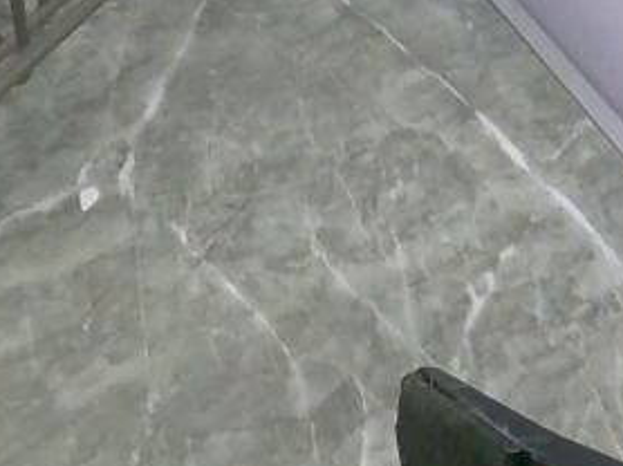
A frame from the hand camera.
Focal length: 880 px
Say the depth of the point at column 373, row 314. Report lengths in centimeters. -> about 29.6 cm
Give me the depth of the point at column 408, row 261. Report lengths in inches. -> about 12.3 in
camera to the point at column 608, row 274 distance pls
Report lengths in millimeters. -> about 320 mm
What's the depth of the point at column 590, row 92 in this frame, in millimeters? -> about 390 mm
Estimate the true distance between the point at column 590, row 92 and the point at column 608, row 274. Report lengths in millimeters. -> about 101 mm
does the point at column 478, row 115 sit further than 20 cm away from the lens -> yes
